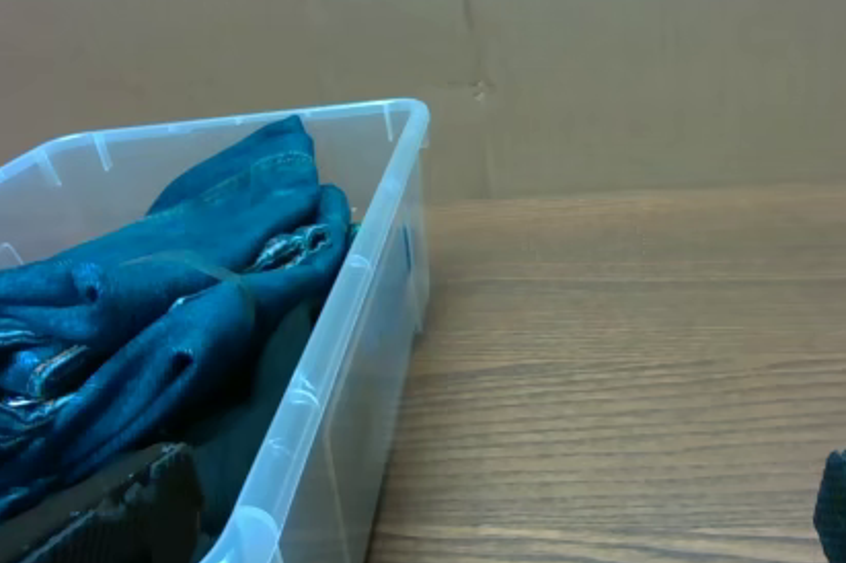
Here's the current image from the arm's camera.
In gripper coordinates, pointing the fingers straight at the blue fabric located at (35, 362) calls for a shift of 0.16 m to the left and 0.06 m down.
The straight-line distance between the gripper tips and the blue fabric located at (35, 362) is 0.20 m.
